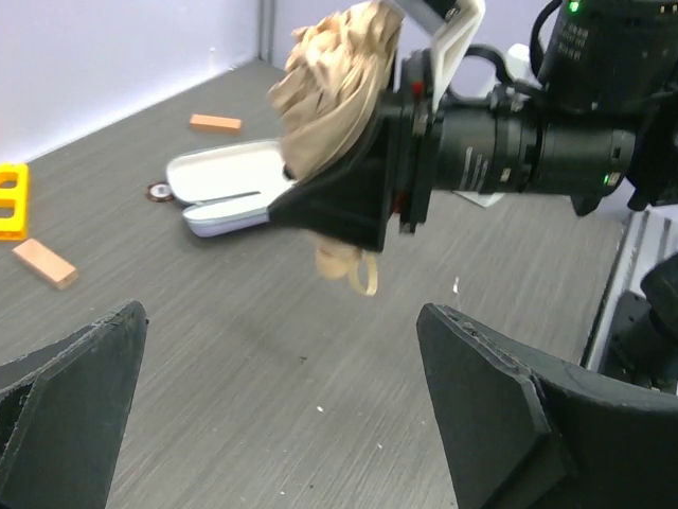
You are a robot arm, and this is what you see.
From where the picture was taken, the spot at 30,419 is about 8 centimetres away.
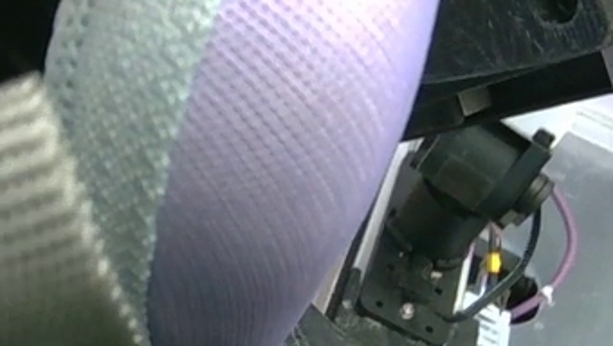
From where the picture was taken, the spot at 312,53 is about 7 centimetres away.
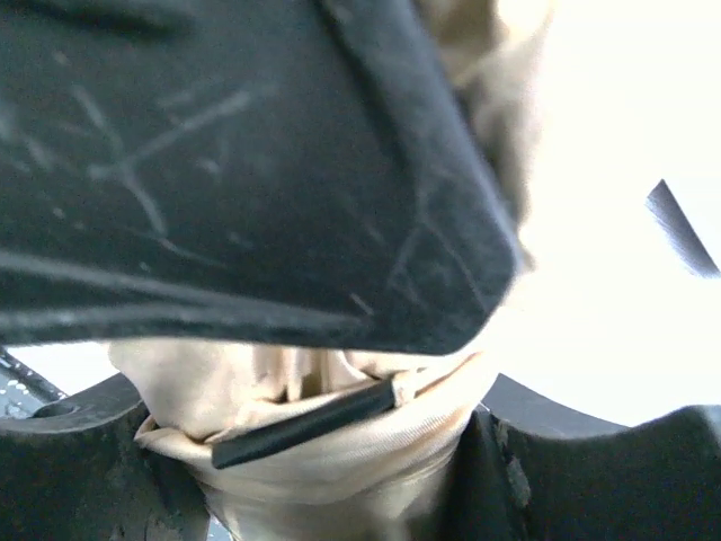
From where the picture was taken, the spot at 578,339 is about 38 centimetres away.
